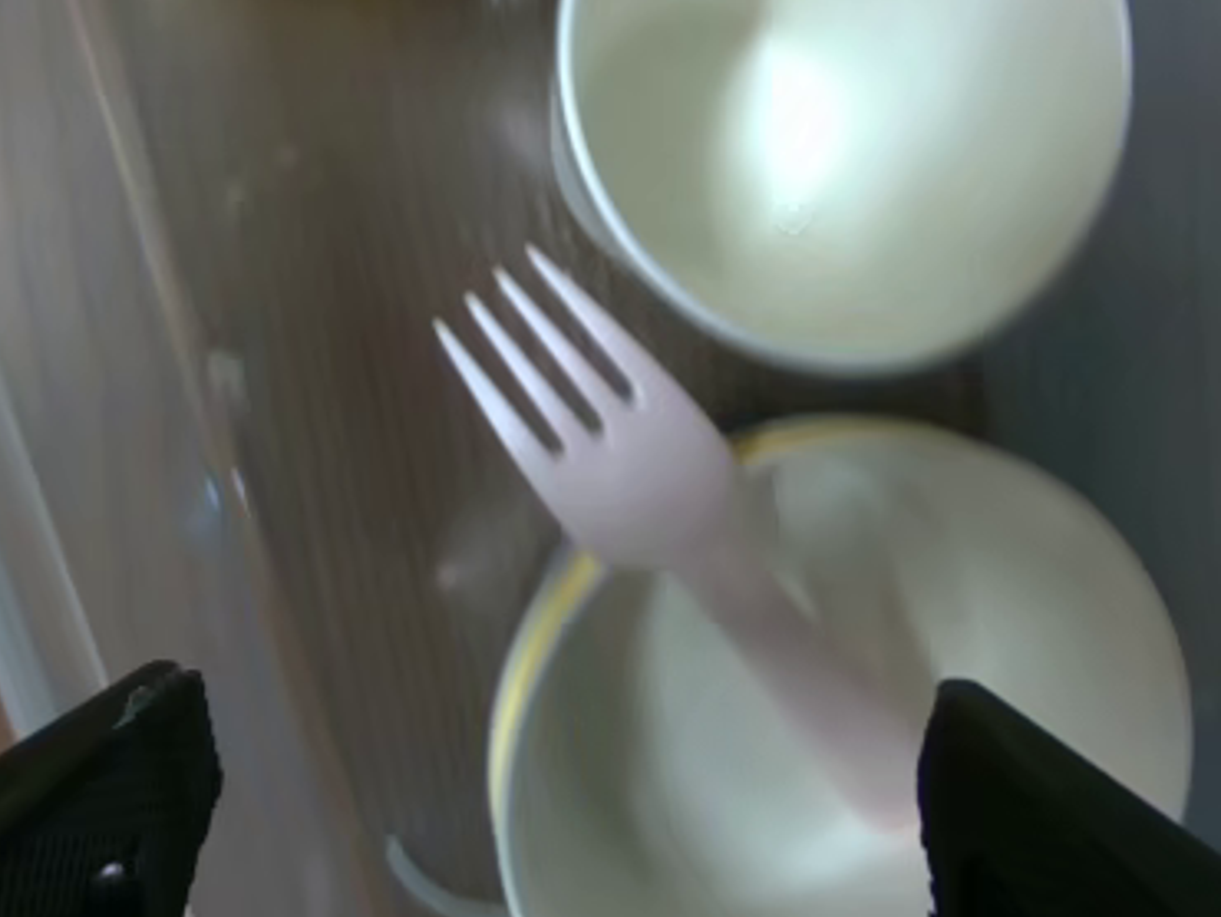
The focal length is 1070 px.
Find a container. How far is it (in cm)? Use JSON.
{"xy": [183, 156], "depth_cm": 20.9}
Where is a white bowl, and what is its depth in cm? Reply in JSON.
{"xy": [800, 70], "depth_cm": 21.7}
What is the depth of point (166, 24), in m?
0.21
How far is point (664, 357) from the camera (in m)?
0.23
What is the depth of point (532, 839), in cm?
17.4
